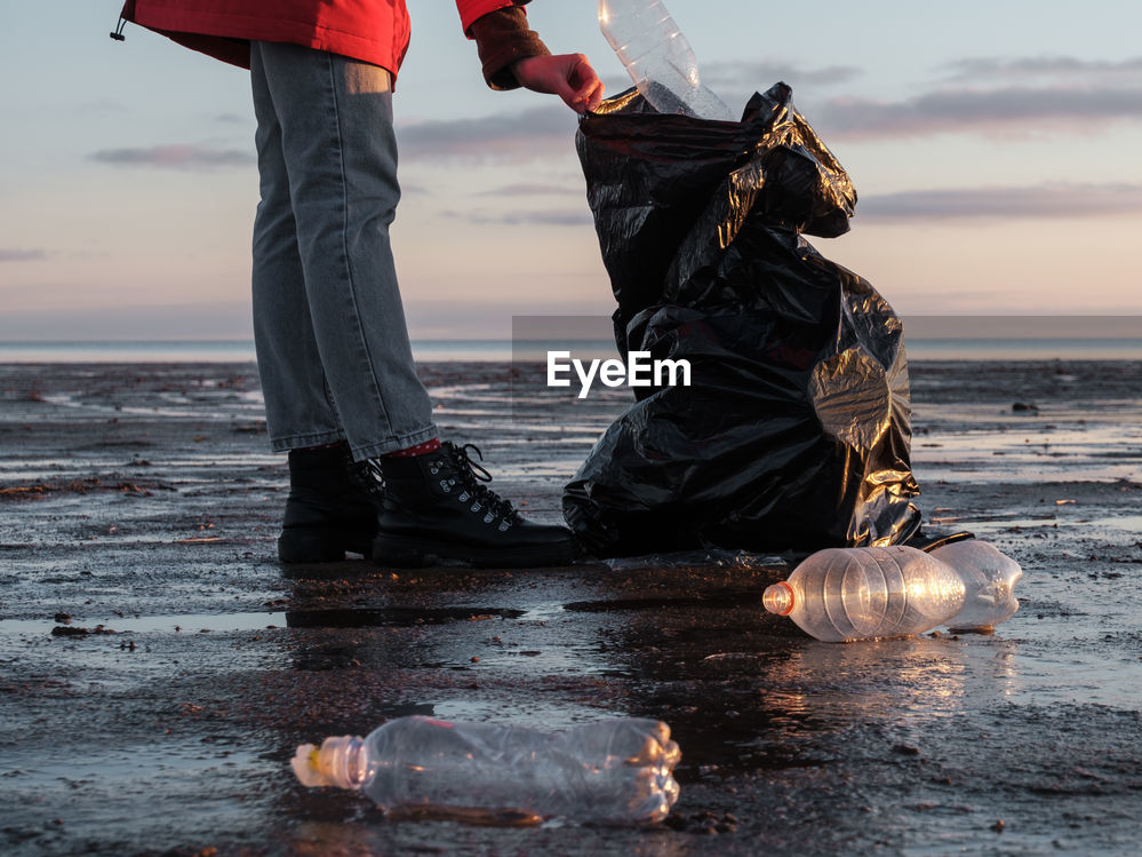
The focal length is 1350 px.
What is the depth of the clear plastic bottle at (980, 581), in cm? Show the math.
Edges: (929, 553), (1017, 610)
Physical size ~ 21.6 cm
Apparent size = sqrt((1017 - 929)**2 + (610 - 553)**2) = 105 px
Distance = focal length * physical size / apparent size = 1350 * 21.6 / 105 = 277.7 cm
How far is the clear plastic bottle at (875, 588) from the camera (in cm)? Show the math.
Edges: (762, 601), (965, 588)
Physical size ~ 40.0 cm
Apparent size = sqrt((965 - 762)**2 + (601 - 588)**2) = 203 px
Distance = focal length * physical size / apparent size = 1350 * 40.0 / 203 = 266.0 cm
